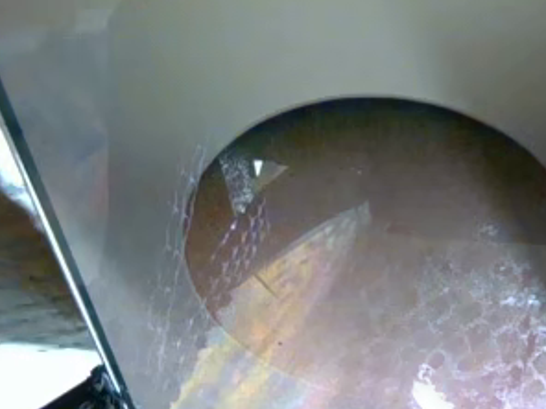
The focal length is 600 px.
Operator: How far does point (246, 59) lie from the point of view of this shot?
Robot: 0.071 m
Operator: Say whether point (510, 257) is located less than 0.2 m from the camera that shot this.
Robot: Yes
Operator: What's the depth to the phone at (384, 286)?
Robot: 0.081 m
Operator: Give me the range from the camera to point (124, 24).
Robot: 0.071 m
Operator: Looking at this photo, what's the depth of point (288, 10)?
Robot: 0.068 m
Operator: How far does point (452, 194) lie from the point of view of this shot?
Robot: 0.074 m
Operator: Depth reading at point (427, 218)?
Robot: 0.076 m
